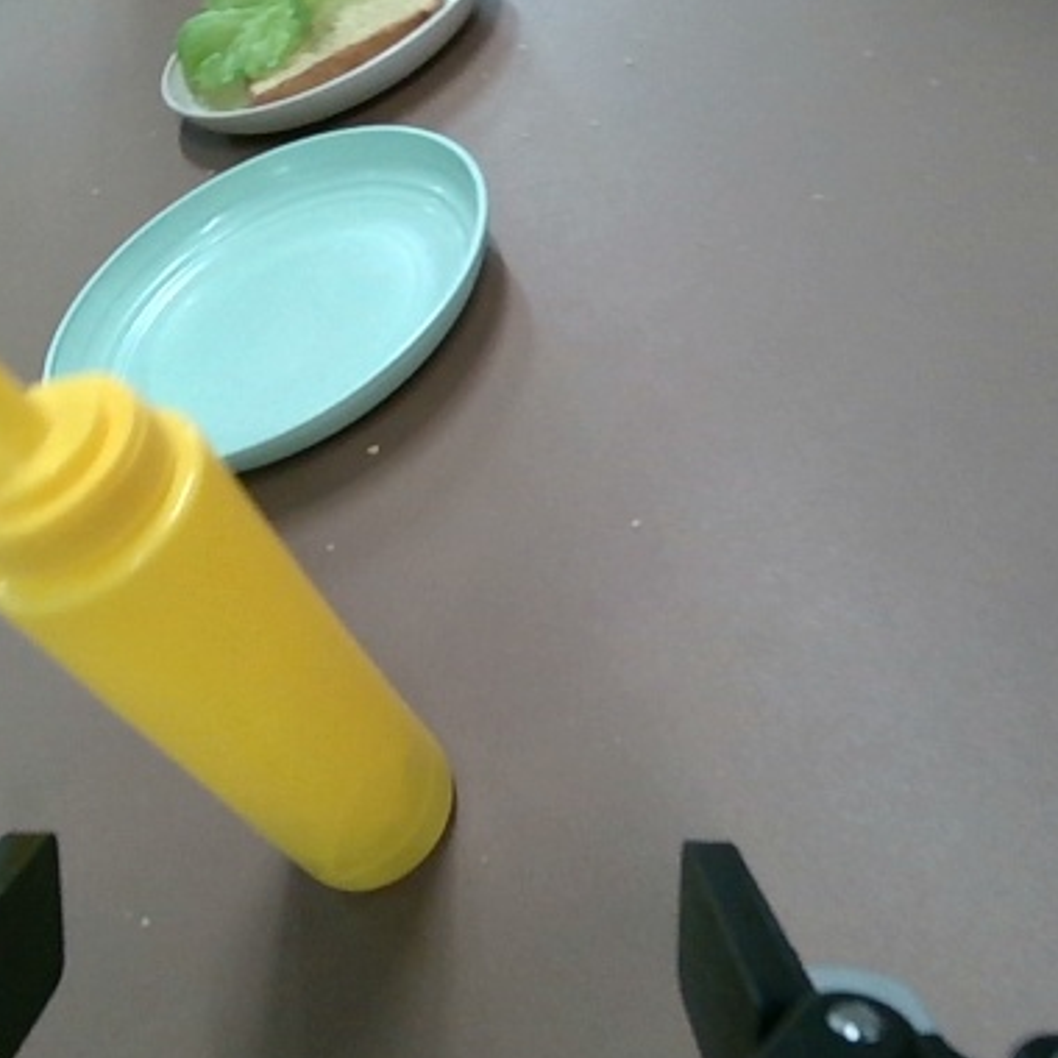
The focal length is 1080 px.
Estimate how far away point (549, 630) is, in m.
0.307
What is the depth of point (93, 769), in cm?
33.6
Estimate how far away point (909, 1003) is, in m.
0.216
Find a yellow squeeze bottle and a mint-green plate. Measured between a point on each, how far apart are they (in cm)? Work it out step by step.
Yellow squeeze bottle: at (115, 538), depth: about 18.3 cm
Mint-green plate: at (299, 285), depth: about 46.3 cm
Difference across the image: about 9.2 cm
Depth difference = 46.3 - 18.3 = 28.0 cm
Straight-line distance = sqrt(difference across the image^2 + depth difference^2) = sqrt(9.2^2 + 28.0^2) = 29.5 cm
